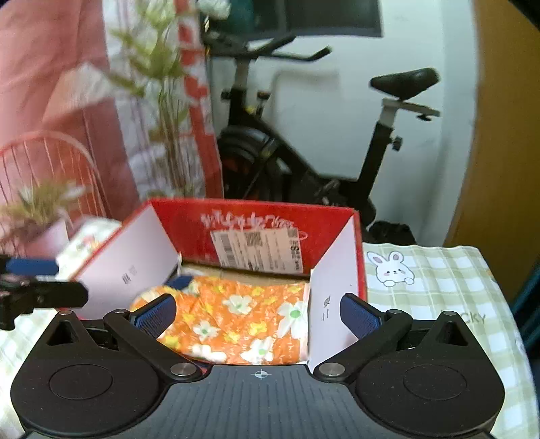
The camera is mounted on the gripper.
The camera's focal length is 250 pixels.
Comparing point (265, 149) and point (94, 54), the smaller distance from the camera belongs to point (94, 54).
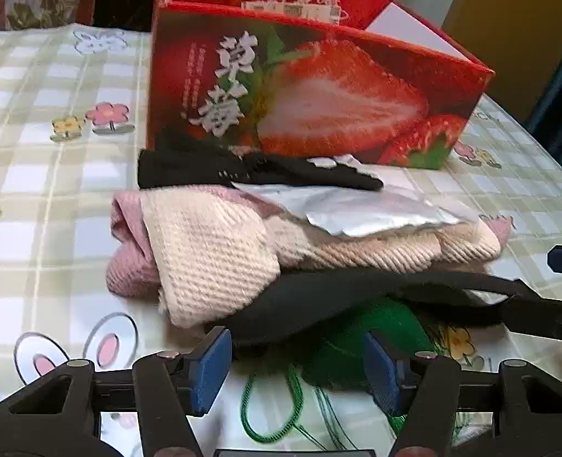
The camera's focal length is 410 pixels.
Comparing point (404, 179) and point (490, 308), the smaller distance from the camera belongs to point (490, 308).
